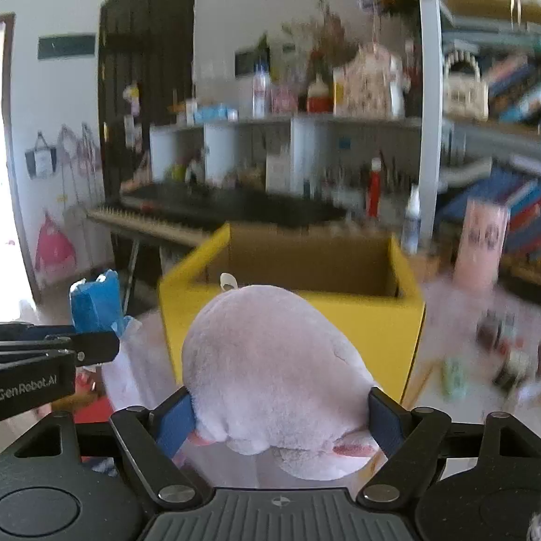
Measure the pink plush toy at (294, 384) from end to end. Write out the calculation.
Real span ≈ 7.4 cm
Opposite edges: (183, 345), (367, 411)
Span in the image = √((367 - 183)² + (411 - 345)²) = 195 px
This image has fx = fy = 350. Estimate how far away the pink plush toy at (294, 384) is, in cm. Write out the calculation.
Distance = focal length · real span / span in the image = 350 · 7.4 / 195 = 13.3 cm
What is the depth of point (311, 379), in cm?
12.0
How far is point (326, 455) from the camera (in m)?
0.121
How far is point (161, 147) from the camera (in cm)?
133.6
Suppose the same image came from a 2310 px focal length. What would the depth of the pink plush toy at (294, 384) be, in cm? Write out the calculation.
Distance = focal length · real span / span in the image = 2310 · 7.4 / 195 = 87.7 cm
